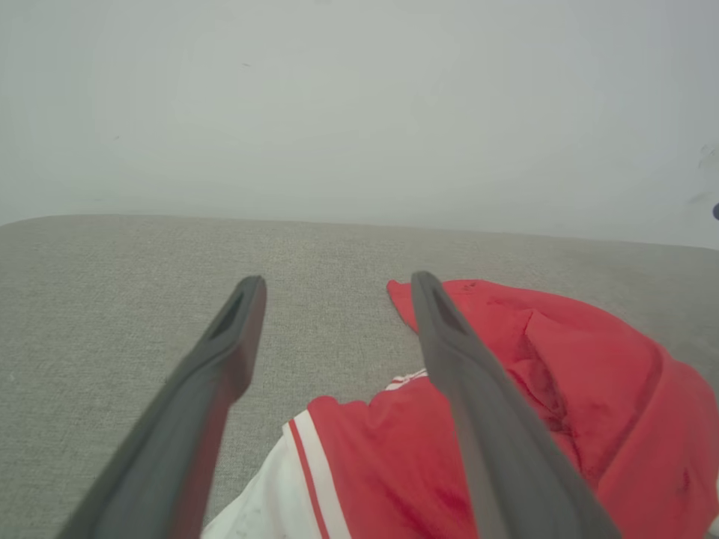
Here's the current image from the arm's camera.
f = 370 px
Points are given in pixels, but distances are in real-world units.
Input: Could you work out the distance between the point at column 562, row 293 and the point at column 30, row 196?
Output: Looks like 824 millimetres.
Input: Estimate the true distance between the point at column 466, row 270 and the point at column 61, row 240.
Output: It's about 443 millimetres.
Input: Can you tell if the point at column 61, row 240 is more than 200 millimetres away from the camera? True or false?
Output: True
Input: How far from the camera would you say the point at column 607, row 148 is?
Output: It's 615 millimetres away.
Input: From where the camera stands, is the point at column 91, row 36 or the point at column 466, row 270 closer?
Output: Should be the point at column 466, row 270.
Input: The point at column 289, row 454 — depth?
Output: Looks like 209 millimetres.
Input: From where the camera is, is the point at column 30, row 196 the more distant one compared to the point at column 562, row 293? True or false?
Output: True
